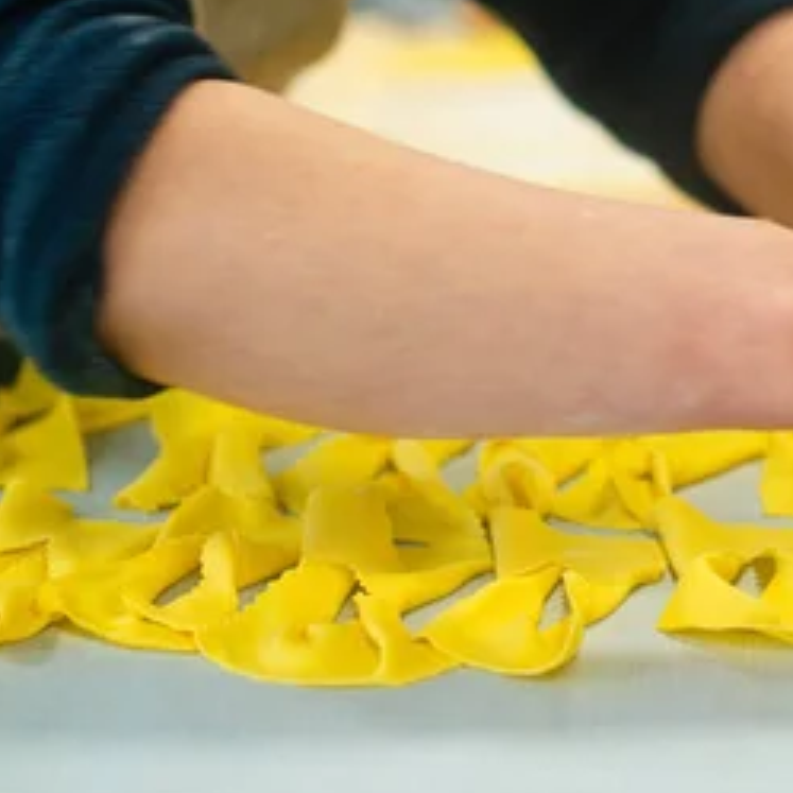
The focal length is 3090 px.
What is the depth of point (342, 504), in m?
1.004
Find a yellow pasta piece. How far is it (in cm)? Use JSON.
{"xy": [320, 635], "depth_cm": 92.3}
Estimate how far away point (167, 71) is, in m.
0.872
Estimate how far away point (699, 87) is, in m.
1.198
